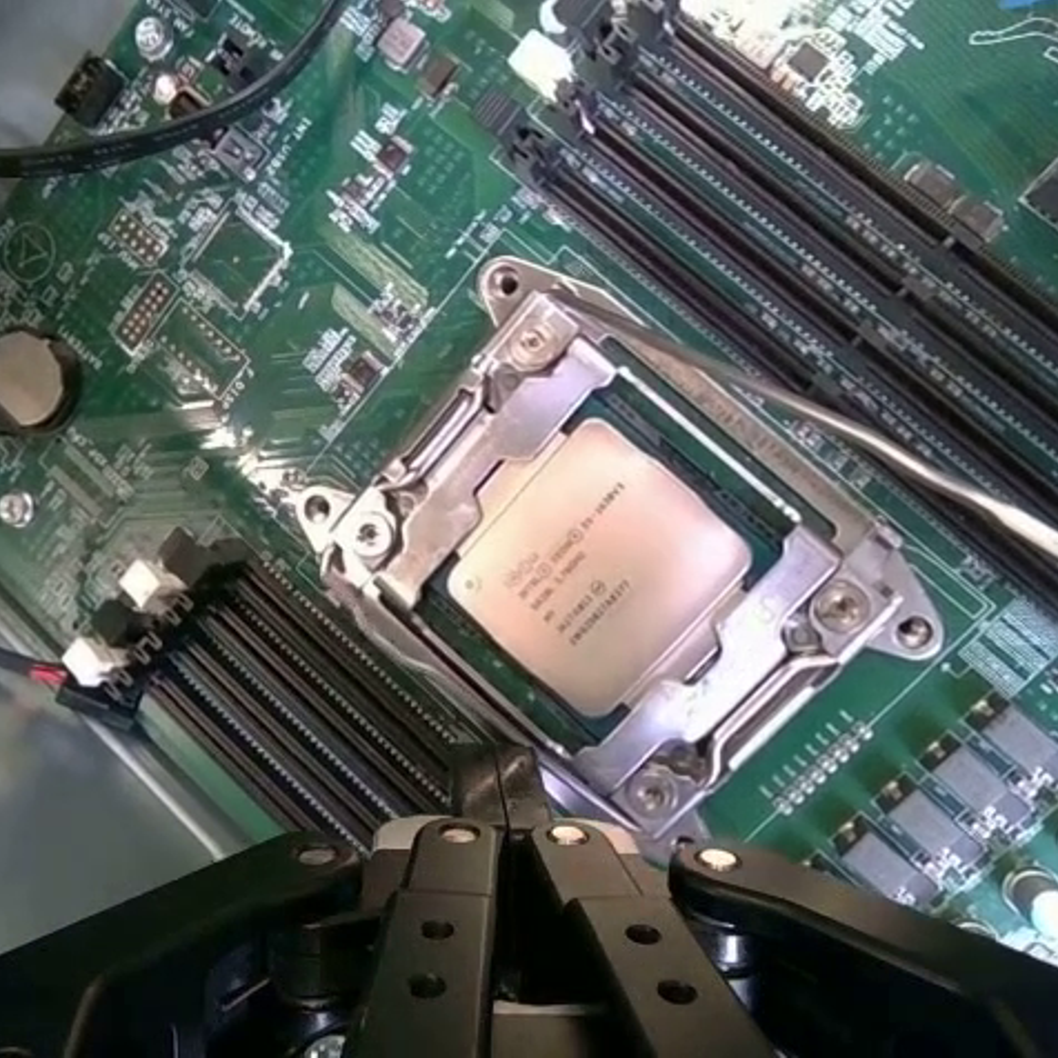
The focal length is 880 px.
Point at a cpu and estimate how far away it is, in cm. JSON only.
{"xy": [599, 570], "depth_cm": 15.4}
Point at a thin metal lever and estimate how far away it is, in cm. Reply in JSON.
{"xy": [874, 450], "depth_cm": 14.6}
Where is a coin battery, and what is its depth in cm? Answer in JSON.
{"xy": [25, 385], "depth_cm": 18.3}
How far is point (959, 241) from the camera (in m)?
0.138
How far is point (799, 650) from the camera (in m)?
0.152
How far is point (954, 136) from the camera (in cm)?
14.3
